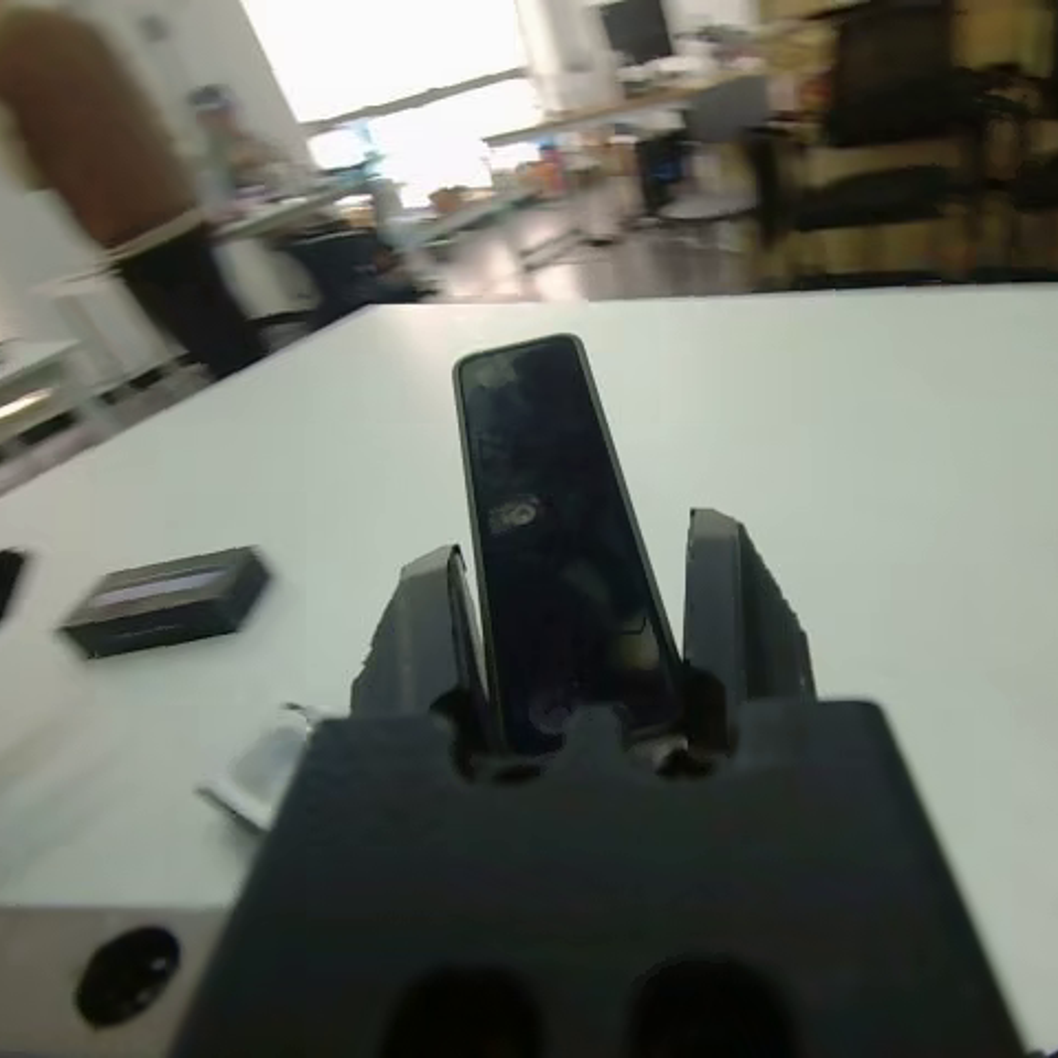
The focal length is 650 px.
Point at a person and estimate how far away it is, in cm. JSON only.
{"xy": [89, 164], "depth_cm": 174.4}
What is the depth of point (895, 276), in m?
2.358
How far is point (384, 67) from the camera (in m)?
3.703
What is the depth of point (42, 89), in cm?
161.2
